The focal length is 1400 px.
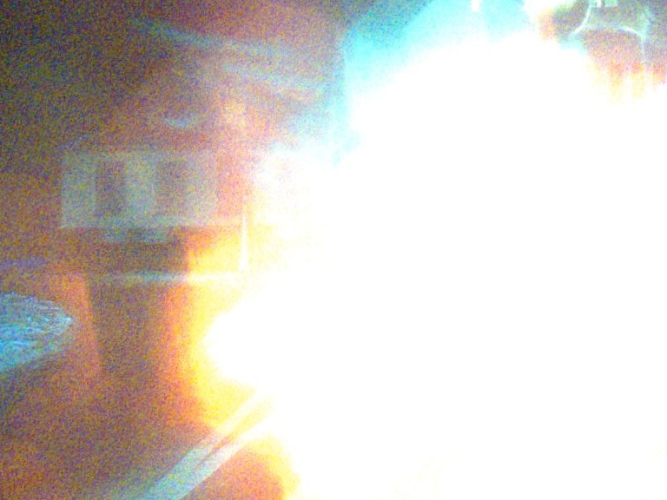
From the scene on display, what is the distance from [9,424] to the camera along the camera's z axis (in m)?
11.4

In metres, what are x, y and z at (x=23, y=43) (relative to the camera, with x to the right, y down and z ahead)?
(-14.77, -9.49, 69.73)

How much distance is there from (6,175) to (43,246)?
406 cm

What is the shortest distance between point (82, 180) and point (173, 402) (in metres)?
40.9

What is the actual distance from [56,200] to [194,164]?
14230mm

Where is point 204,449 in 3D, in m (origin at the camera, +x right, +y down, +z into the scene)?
(-0.83, 1.24, 9.39)

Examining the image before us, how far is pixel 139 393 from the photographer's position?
1275cm

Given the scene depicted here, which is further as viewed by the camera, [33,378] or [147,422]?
[33,378]

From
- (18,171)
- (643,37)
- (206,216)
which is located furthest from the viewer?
(18,171)

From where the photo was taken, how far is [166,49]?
7118cm

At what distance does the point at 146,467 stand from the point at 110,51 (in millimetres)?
62487

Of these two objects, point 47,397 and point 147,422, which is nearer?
point 147,422

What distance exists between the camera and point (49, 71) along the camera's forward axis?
6930cm

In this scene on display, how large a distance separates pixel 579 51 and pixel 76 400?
3817 cm

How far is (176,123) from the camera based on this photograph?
219 ft

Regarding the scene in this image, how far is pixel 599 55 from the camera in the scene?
48098 millimetres

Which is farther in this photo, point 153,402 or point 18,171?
point 18,171

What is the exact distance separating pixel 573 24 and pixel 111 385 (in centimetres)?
3766

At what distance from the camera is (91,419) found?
37.2ft

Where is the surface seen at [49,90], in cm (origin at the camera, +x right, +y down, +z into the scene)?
(-1335, -722, 6854)

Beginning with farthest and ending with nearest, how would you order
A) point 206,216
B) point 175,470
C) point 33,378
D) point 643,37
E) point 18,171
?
point 18,171
point 206,216
point 643,37
point 33,378
point 175,470

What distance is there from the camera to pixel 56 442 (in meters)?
10.1

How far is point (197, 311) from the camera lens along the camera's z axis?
51.1 m
